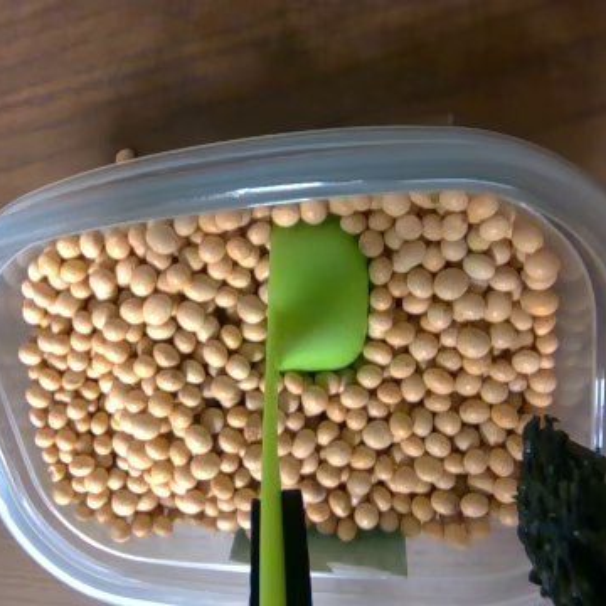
| tool-frame planar TCP move to the green spoon located at (317, 329) | Right 0.8 inches, then up 0.4 inches. |
| end effector advance needed to reach the green spoon located at (317, 329) | 1.8 inches. |
